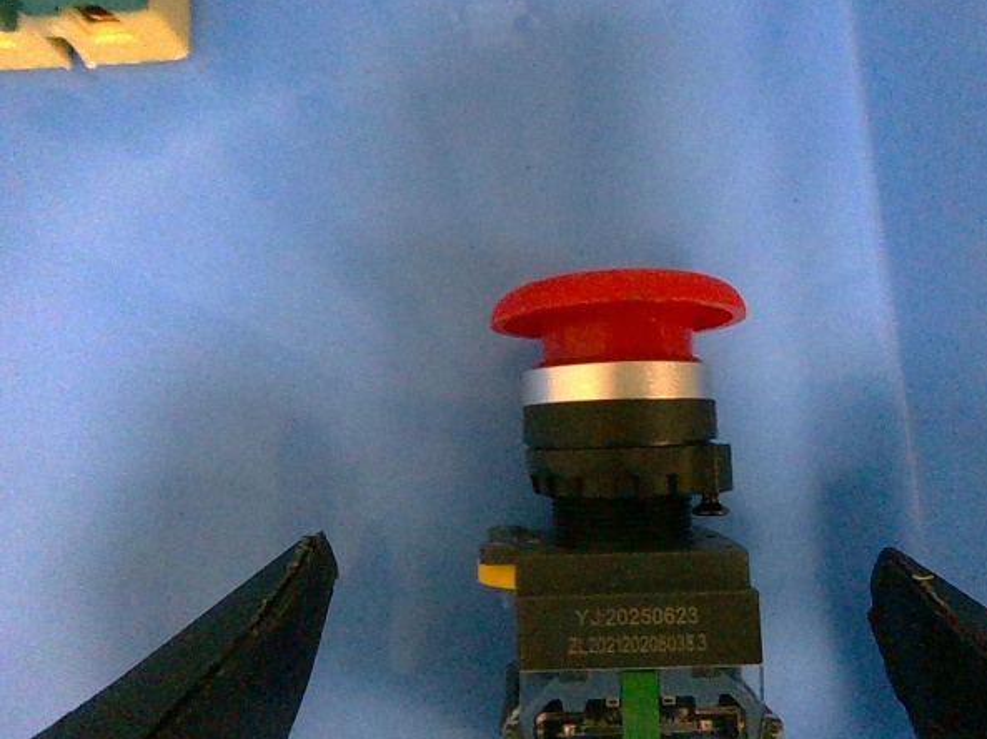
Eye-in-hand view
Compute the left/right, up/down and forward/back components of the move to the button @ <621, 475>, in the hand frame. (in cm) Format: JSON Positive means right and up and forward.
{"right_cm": 0.3, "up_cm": 1.8, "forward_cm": -0.7}
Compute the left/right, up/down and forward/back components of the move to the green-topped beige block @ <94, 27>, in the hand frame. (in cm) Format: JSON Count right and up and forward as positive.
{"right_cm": -8.7, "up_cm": 6.9, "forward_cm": 5.8}
